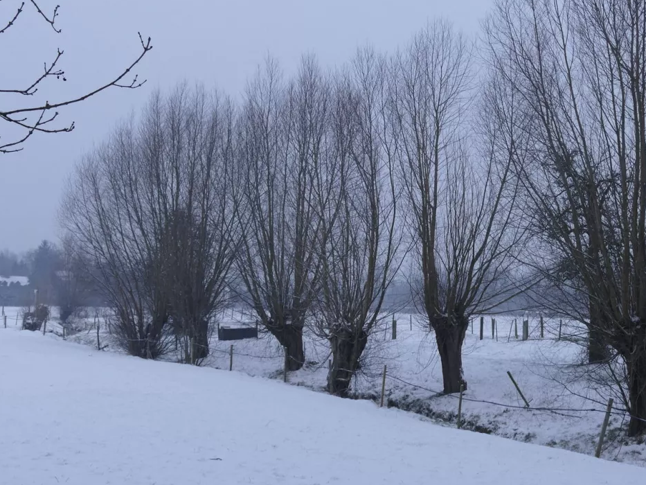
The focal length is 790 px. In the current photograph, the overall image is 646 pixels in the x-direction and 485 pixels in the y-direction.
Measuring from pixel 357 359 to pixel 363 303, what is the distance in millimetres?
1975

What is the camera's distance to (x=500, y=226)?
21438 mm

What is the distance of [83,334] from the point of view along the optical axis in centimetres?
4998

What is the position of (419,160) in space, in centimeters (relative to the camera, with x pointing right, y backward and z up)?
(273, -2200, 231)

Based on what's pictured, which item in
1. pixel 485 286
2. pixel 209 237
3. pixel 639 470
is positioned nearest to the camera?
pixel 639 470

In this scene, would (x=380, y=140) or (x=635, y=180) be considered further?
(x=380, y=140)

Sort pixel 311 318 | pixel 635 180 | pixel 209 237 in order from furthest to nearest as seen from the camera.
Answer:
pixel 209 237, pixel 311 318, pixel 635 180

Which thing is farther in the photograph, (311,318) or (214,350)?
(214,350)

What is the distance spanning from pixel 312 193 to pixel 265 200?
3.37m

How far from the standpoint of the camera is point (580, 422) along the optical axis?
1724cm

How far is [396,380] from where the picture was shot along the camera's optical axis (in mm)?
24950

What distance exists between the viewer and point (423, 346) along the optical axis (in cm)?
3195

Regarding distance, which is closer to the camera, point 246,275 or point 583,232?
point 583,232

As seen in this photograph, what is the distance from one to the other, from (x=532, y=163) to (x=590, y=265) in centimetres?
292

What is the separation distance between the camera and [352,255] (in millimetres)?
23803

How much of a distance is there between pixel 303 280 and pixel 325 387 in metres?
3.56

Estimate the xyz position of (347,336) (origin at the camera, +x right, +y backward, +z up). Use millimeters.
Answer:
(755, -23691, -2791)

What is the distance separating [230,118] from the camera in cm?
3289

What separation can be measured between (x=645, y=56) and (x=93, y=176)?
29.5 m

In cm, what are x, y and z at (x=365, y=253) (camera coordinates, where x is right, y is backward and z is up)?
(130, -2372, -32)

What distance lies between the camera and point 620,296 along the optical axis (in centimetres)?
1460

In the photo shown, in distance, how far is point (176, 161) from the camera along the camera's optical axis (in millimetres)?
33776

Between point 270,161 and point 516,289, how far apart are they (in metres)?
11.0
